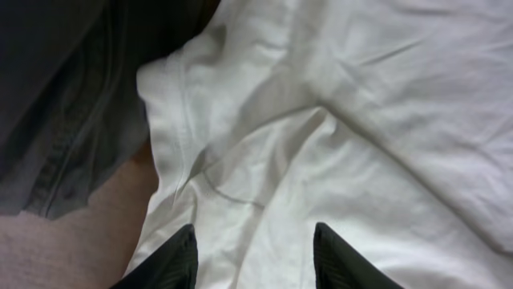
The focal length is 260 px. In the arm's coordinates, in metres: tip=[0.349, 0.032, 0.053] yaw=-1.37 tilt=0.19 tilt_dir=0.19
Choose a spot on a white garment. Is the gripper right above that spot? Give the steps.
White garment: pixel (232, 104)
Going straight down, the gripper lands at: (255, 180)
Error right in the picture ≈ -0.013 m
Error up in the picture ≈ 0.042 m
Picture right, in the arm's axes = (cos(yaw), sin(yaw)) = (cos(-1.37), sin(-1.37)) = (0.199, -0.980)
Picture up, in the arm's axes = (-sin(yaw), cos(yaw)) = (0.980, 0.199)
Move = error right × picture right + error up × picture up = -0.013 × (0.199, -0.980) + 0.042 × (0.980, 0.199) = (0.039, 0.021) m
Target = tip + move = (0.349, 0.032) + (0.039, 0.021) = (0.388, 0.053) m
Length of the move = √(0.039² + 0.021²) = 0.044 m
Lined up (within 0.02 m)? 0.044 ≥ 0.02, so no
